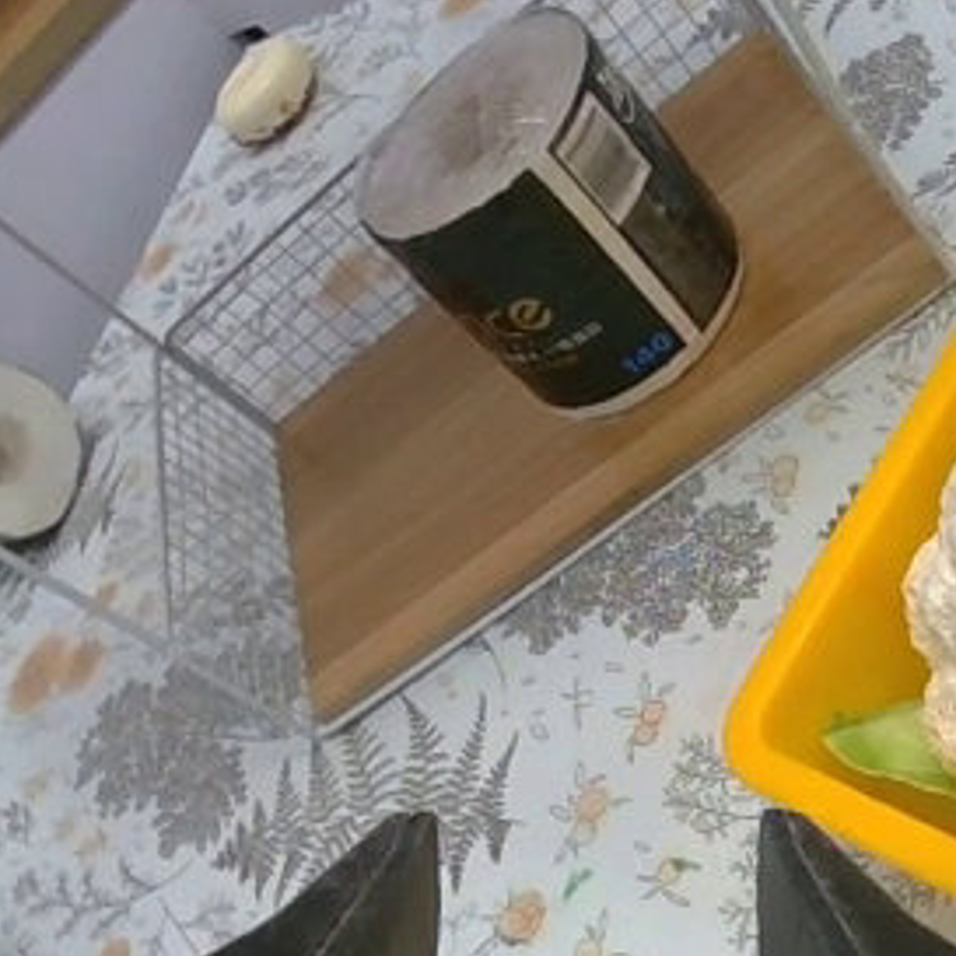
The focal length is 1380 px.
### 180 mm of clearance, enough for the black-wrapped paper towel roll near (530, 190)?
yep

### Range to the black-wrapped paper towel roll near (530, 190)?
approx. 437 mm

